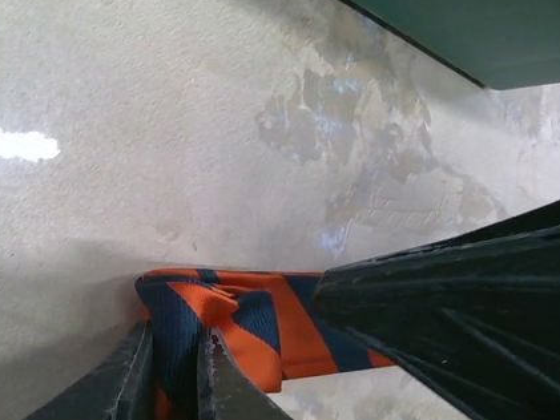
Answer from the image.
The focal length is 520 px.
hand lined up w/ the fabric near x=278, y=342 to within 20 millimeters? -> no
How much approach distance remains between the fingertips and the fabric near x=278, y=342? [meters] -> 0.014 meters
